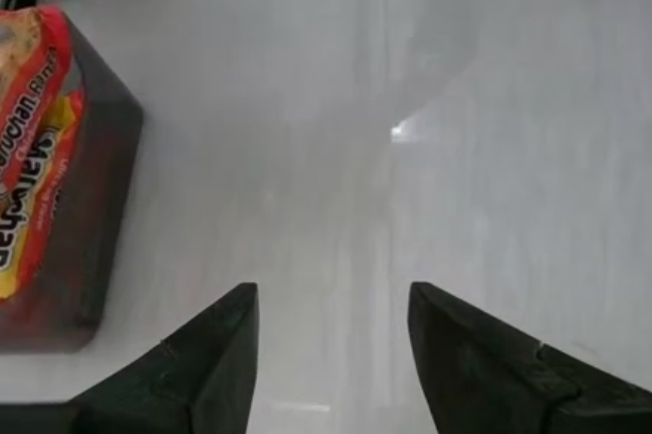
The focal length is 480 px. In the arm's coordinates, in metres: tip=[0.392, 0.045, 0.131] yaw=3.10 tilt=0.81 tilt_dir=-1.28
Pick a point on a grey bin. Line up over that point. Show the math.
Grey bin: pixel (48, 318)
Going straight down, the gripper lands at: (412, 371)
Error right in the picture ≈ -0.182 m
Error up in the picture ≈ 0.029 m
Picture right, in the arm's axes = (cos(yaw), sin(yaw)) = (cos(3.10), sin(3.10)) = (-0.999, 0.042)
Picture up, in the arm's axes = (-sin(yaw), cos(yaw)) = (-0.042, -0.999)
Move = error right × picture right + error up × picture up = -0.182 × (-0.999, 0.042) + 0.029 × (-0.042, -0.999) = (0.181, -0.037) m
Goal = tip + move = (0.392, 0.045) + (0.181, -0.037) = (0.573, 0.008) m
Distance to move = √(0.181² + (-0.037)²) = 0.185 m
Lined up before moving (within 0.02 m)? 0.185 ≥ 0.02, so no
